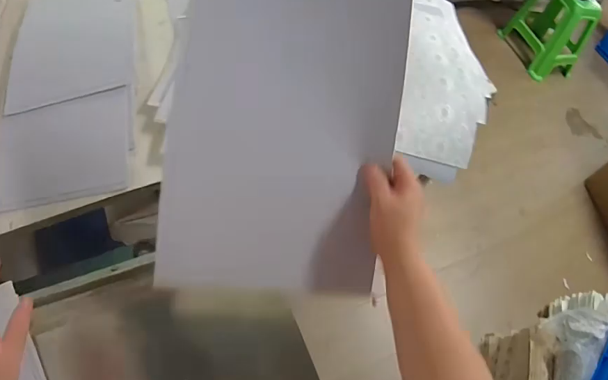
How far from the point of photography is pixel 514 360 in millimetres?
1165

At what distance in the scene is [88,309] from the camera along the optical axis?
503 millimetres

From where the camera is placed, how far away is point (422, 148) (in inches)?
32.73

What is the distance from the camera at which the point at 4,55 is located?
770 millimetres

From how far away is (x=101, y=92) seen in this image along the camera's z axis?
71.2 centimetres

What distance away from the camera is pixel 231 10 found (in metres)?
0.612
